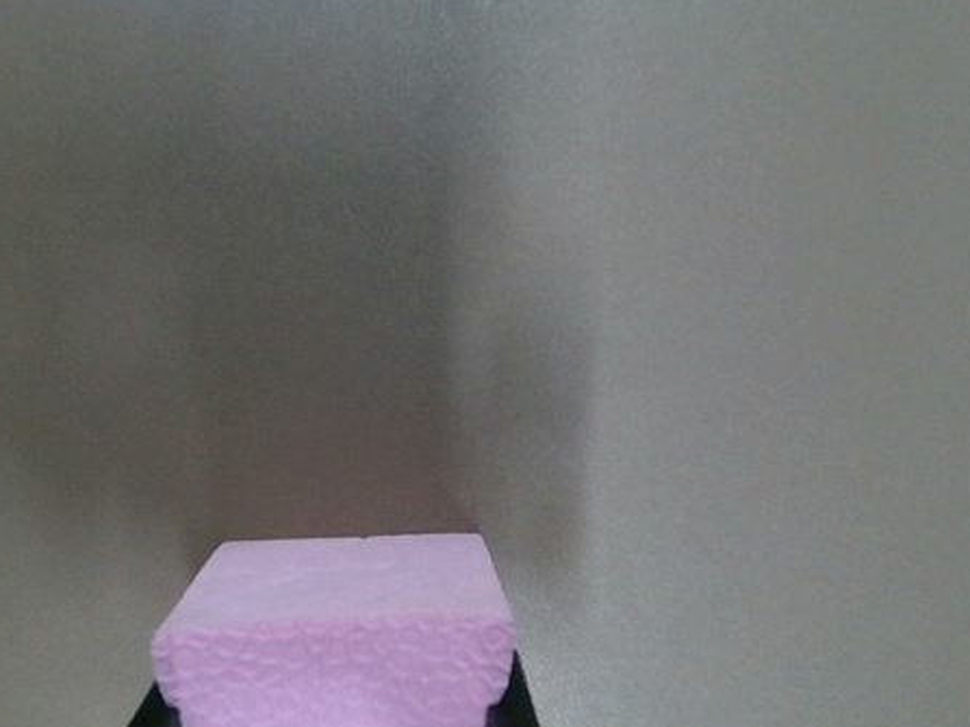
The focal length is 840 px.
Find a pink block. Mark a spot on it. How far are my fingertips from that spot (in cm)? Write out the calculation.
Where the fingertips would meet: pixel (344, 686), depth ≈ 16.4 cm
Pink block: pixel (335, 671), depth ≈ 13.3 cm
Ahead = object depth - fingertip depth = 13.3 - 16.4 = -3.1 cm
Right of the fingertips ≈ 0.0 cm
Down from the fingertips ≈ -1.3 cm
Total distance = √(ahead² + right² + down²) = √((-3.1)² + 0.0² + (-1.3)²) = 3.4 cm
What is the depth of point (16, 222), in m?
0.189
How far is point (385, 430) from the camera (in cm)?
19.1
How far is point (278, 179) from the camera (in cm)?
19.0
